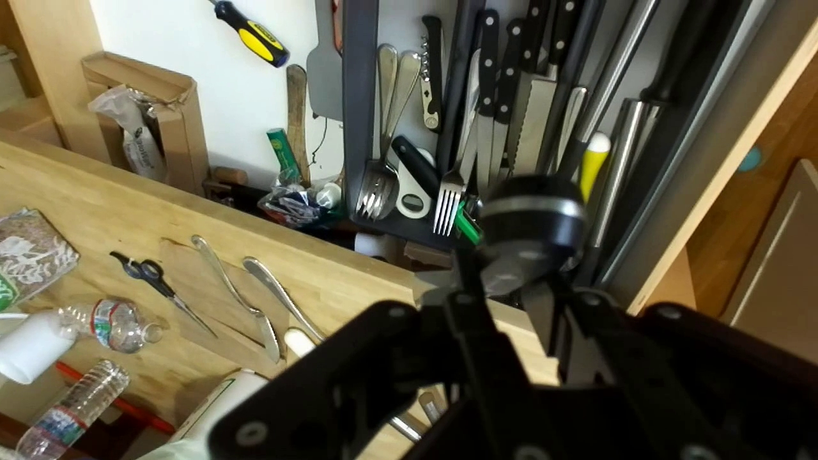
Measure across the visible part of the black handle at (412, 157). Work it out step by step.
Physical size ≈ 8.4 cm
Edges: (396, 137), (439, 192)
Apparent size = √((439 - 396)² + (192 - 137)²) = 70 px
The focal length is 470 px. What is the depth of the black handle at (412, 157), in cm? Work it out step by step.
Distance = focal length · physical size / apparent size = 470 · 8.4 / 70 = 56.4 cm
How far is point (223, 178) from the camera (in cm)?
71.1
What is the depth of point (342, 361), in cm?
10.1
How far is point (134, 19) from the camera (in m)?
0.614
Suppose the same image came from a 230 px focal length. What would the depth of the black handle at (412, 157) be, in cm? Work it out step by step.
Distance = focal length · physical size / apparent size = 230 · 8.4 / 70 = 27.6 cm
